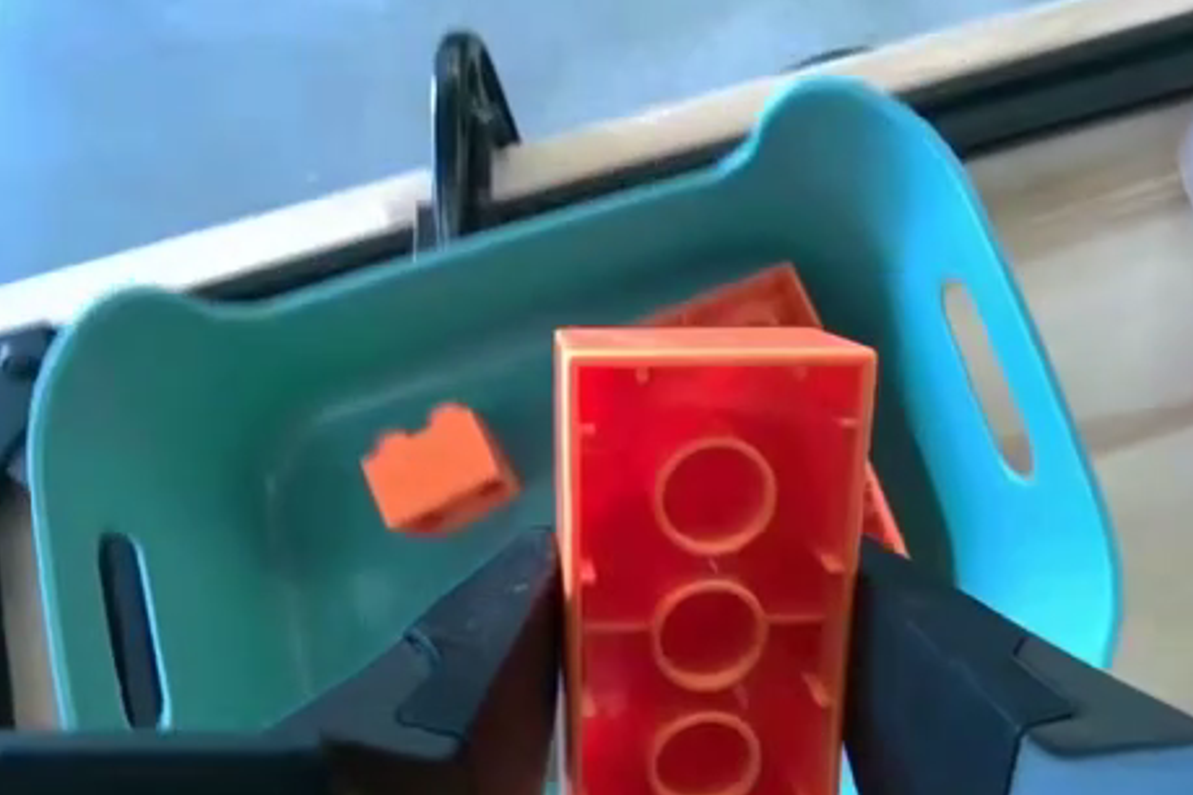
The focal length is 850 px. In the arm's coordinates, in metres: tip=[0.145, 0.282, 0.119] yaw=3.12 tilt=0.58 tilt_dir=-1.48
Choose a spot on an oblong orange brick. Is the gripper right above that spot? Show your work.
Oblong orange brick: pixel (708, 598)
Spot straight below the gripper: (697, 572)
Offset right in the picture ≈ 0.000 m
Offset up in the picture ≈ -0.004 m
Picture right, in the arm's axes = (cos(yaw), sin(yaw)) = (cos(3.12), sin(3.12)) = (-1.000, 0.022)
Picture up, in the arm's axes = (-sin(yaw), cos(yaw)) = (-0.022, -1.000)
Move = offset right × picture right + offset up × picture up = 0.000 × (-1.000, 0.022) + (-0.004) × (-0.022, -1.000) = (0.000, 0.004) m
New position = tip + move = (0.145, 0.282) + (0.000, 0.004) = (0.145, 0.286) m
Distance to move = √(0.000² + 0.004²) = 0.004 m
Lined up (within 0.02 m)? 0.004 < 0.02, so yes
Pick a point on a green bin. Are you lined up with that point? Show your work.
Green bin: pixel (198, 445)
Spot straight below the gripper: (697, 572)
Offset right in the picture ≈ -0.136 m
Offset up in the picture ≈ 0.041 m
Picture right, in the arm's axes = (cos(yaw), sin(yaw)) = (cos(3.12), sin(3.12)) = (-1.000, 0.022)
Picture up, in the arm's axes = (-sin(yaw), cos(yaw)) = (-0.022, -1.000)
Move = offset right × picture right + offset up × picture up = -0.136 × (-1.000, 0.022) + 0.041 × (-0.022, -1.000) = (0.135, -0.044) m
New position = tip + move = (0.145, 0.282) + (0.135, -0.044) = (0.280, 0.238) m
Distance to move = √(0.135² + (-0.044)²) = 0.142 m
Lined up (within 0.02 m)? 0.142 ≥ 0.02, so no
